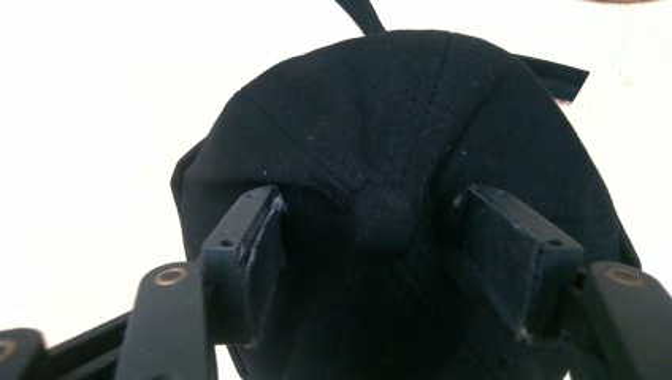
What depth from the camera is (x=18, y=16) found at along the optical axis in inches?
9.83

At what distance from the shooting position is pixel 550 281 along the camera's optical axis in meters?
0.070

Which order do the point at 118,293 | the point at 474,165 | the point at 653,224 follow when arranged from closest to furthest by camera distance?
the point at 474,165 < the point at 653,224 < the point at 118,293

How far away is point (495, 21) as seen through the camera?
0.207 m

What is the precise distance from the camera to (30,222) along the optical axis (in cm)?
23.7

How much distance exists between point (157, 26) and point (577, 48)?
0.269 meters

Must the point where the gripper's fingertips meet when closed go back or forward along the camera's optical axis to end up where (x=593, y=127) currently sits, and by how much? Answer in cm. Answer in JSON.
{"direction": "forward", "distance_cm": 8.0}

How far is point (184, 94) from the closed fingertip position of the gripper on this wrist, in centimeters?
17.7

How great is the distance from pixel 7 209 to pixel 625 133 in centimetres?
39.8

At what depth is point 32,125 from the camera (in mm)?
244

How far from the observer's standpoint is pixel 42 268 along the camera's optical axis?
0.233 meters

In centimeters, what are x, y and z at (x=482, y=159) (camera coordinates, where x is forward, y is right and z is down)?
(10.5, 4.5, -1.0)

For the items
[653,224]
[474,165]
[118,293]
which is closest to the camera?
[474,165]

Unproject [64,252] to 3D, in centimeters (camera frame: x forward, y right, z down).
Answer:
(23.2, -18.5, 4.2)

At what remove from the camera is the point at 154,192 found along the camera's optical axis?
0.746ft

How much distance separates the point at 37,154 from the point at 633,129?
14.98 inches

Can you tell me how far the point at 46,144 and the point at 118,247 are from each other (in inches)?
3.66

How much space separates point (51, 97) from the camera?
0.799ft

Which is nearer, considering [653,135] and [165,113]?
[653,135]

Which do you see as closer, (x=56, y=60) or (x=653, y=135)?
(x=653, y=135)

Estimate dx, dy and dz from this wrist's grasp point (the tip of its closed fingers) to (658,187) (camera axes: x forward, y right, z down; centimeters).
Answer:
(7.2, 16.6, -0.9)

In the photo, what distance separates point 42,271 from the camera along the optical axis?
0.765 ft

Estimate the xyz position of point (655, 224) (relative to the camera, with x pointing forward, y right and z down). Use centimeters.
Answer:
(18.4, 17.2, 1.8)

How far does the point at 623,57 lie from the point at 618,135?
45 mm

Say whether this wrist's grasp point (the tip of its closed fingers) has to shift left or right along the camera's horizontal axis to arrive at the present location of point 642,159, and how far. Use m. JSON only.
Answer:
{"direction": "right", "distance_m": 0.159}

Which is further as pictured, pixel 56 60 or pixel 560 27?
pixel 56 60
